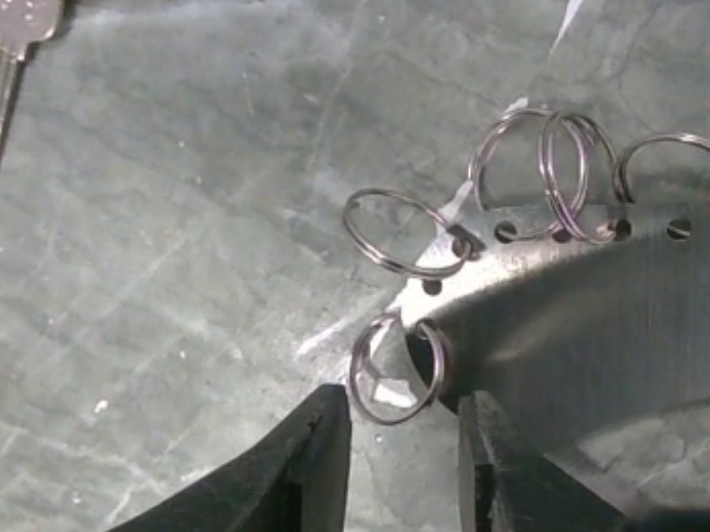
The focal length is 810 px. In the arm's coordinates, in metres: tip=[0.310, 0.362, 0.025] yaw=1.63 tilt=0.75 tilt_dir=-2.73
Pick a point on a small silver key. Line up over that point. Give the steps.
Small silver key: pixel (7, 25)
Going straight down, the gripper lands at: (438, 377)
Error right in the image ≈ -0.097 m
Error up in the image ≈ 0.071 m
Image right, in the arm's axes = (cos(yaw), sin(yaw)) = (cos(1.63), sin(1.63)) = (-0.059, 0.998)
Image up, in the arm's axes = (-sin(yaw), cos(yaw)) = (-0.998, -0.059)
Move = error right × image right + error up × image up = -0.097 × (-0.059, 0.998) + 0.071 × (-0.998, -0.059) = (-0.065, -0.101) m
New position = tip + move = (0.310, 0.362) + (-0.065, -0.101) = (0.245, 0.261) m
Distance to move = √((-0.065)² + (-0.101)²) = 0.120 m
Lined up already (within 0.02 m)? 0.120 ≥ 0.02, so no
